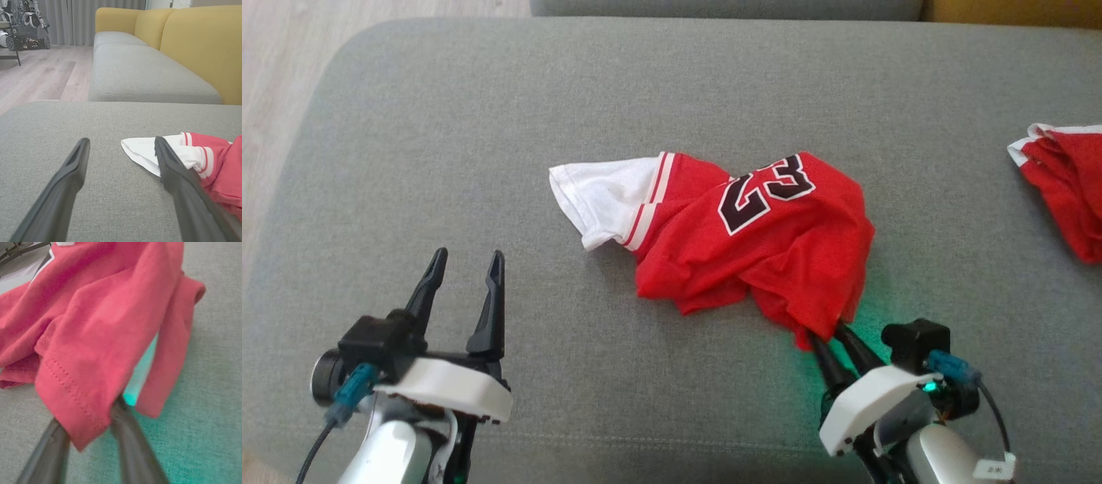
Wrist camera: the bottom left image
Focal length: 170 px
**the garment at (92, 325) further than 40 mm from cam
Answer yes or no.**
Yes

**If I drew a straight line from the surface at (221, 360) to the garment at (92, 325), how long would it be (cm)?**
That's roughly 10.5 cm.

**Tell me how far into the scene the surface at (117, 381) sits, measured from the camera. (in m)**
Somewhere near 0.081 m.

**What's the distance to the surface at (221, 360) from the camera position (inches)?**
About 5.5 in from the camera.

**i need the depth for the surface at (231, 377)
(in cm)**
It's about 13.1 cm away.

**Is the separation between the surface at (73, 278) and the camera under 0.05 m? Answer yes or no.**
No

